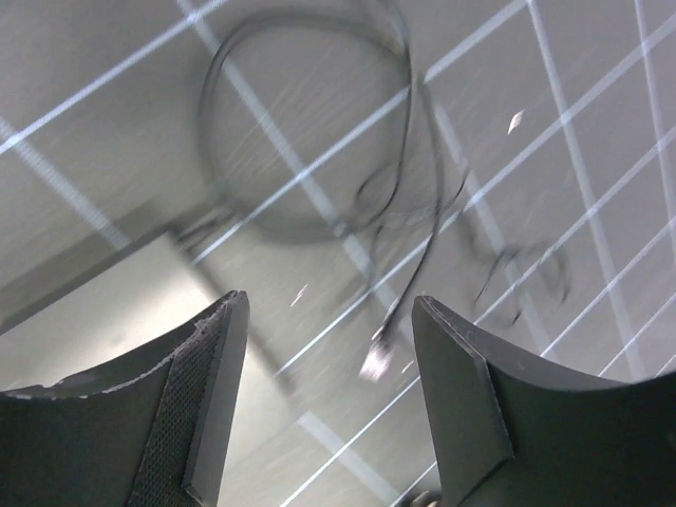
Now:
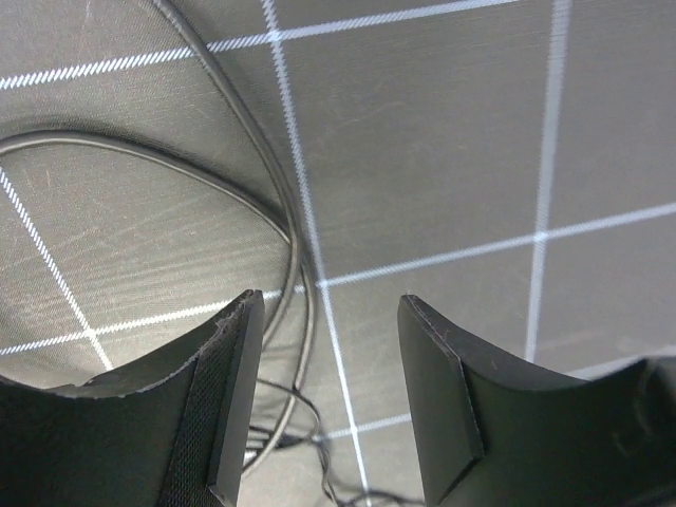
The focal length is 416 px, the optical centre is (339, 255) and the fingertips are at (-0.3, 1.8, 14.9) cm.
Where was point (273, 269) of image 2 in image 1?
[395, 77]
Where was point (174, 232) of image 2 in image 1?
[331, 74]
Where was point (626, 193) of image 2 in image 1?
out of view
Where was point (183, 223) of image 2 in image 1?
[334, 64]
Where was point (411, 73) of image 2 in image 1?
out of view
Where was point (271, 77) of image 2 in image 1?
out of view
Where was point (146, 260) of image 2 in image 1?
[321, 100]
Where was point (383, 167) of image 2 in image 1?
out of view
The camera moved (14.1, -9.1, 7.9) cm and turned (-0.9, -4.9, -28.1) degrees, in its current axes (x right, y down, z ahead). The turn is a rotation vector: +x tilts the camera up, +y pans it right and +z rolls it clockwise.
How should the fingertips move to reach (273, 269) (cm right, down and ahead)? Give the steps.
Match in image 1: (395, 77)
Lens distortion: small
Without the rotation = (395, 77) rotated by (0.9, 4.9, 28.1) degrees = (513, 123)
Shift in x = 513 - 273 = 240 px
Pixels from centre = 513 - 339 = 174 px
Depth = (focal length * move right - pixels from centre * move ahead) / shift = (416 * 14.1 - 174 * 7.9) / 240 = (5865.6 - 1374.6) / 240 = 4491 / 240 = 18.7 cm
Right of the camera = (x - centre x) * depth / focal length = (273 - 339) * 18.7 / 416 = -3.0 cm
Down from the camera = (y - centre y) * depth / focal length = (269 - 255) * 18.7 / 416 = 0.6 cm
From the fingertips = (right, down, depth) - fingertips = (-3.0, 0.6, 18.7) - (-0.3, 1.8, 14.9) = (-2.7, -1.2, 3.8) cm
If I closed now, would that point be between the fingertips? no
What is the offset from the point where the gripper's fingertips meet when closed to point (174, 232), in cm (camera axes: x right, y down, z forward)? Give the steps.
Match in image 1: (331, 74)
Lens distortion: small
Without the rotation = (331, 74) rotated by (0.9, 4.9, 28.1) degrees = (455, 91)
Shift in x = 455 - 174 = 281 px
Pixels from centre = 455 - 339 = 116 px
Depth = (focal length * move right - pixels from centre * move ahead) / shift = (416 * 14.1 - 116 * 7.9) / 281 = (5865.6 - 916.4) / 281 = 4949.2 / 281 = 17.6 cm
Right of the camera = (x - centre x) * depth / focal length = (174 - 339) * 17.6 / 416 = -7.0 cm
Down from the camera = (y - centre y) * depth / focal length = (232 - 255) * 17.6 / 416 = -1.0 cm
From the fingertips = (right, down, depth) - fingertips = (-7.0, -1.0, 17.6) - (-0.3, 1.8, 14.9) = (-6.7, -2.8, 2.7) cm
If I closed now, would that point be between the fingertips? no
